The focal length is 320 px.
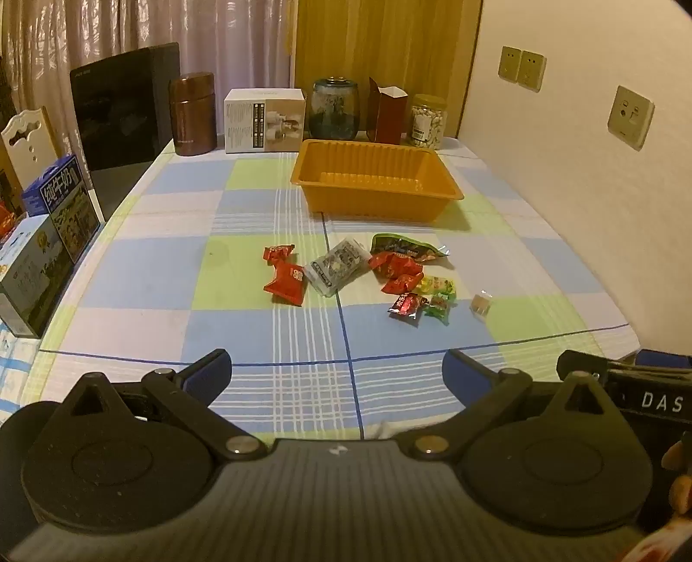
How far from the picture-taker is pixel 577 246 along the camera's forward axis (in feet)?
1.615

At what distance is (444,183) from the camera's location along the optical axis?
52.2cm

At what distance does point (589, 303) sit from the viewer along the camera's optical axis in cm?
39.6

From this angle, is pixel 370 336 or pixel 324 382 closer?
pixel 324 382

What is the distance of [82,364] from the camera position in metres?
0.268

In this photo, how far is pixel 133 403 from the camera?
78mm

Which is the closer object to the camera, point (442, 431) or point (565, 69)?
point (442, 431)

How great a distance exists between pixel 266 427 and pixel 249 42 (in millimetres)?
1623

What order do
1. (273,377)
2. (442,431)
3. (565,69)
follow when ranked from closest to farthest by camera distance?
1. (442,431)
2. (273,377)
3. (565,69)

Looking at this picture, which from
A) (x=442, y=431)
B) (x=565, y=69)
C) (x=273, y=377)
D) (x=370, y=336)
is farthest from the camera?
(x=565, y=69)

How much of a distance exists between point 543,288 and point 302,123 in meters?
0.588

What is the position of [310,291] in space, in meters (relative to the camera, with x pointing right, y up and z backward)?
(-0.032, -0.022, -0.389)

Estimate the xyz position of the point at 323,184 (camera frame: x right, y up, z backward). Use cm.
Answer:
(-2.0, 12.9, -46.2)

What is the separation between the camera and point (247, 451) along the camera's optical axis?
5.7 cm

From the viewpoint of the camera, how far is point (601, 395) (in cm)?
6.5

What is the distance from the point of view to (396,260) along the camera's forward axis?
0.395 metres

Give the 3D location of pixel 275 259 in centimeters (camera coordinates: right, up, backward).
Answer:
(-8.1, 1.8, -41.7)

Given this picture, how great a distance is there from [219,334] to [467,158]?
2.468ft

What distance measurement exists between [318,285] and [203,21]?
157.9 centimetres

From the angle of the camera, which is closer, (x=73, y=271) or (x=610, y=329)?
(x=610, y=329)

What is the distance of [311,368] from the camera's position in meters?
0.309

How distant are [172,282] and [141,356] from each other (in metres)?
0.115

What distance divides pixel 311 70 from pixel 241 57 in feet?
2.876
